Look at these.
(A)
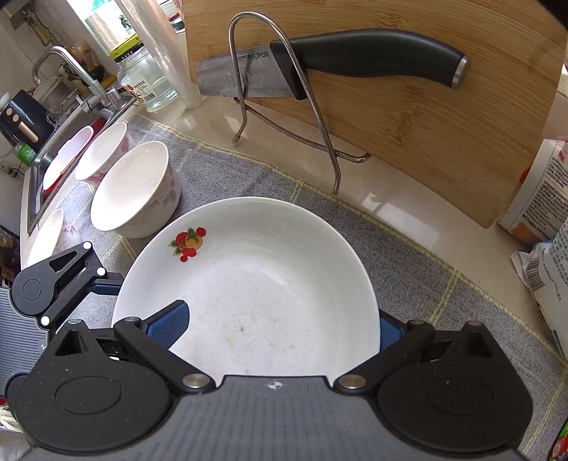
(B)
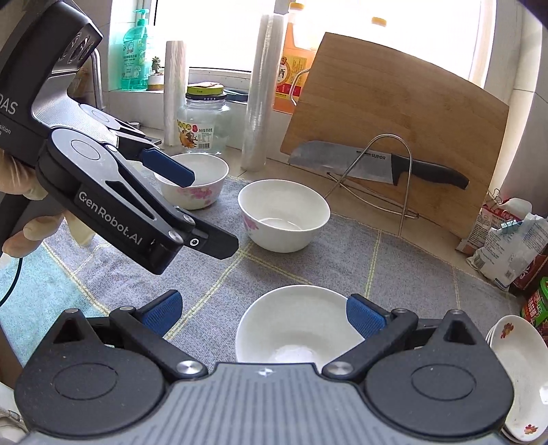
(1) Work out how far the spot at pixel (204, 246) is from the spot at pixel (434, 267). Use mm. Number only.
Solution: 354
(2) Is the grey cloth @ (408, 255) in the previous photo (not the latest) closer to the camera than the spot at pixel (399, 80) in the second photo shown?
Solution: yes
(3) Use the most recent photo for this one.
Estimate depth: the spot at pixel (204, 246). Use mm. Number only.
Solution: 150
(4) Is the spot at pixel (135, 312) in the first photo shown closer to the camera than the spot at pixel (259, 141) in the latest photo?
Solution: yes
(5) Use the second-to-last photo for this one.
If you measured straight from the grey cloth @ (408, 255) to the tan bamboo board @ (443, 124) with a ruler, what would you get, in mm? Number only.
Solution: 100
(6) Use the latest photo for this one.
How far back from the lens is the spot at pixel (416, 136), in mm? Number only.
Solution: 325
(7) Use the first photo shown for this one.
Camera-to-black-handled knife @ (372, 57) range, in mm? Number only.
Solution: 100
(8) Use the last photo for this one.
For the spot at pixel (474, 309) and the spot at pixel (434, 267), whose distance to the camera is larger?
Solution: spot at pixel (434, 267)
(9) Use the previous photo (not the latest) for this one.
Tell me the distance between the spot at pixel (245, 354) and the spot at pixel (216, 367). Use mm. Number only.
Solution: 21
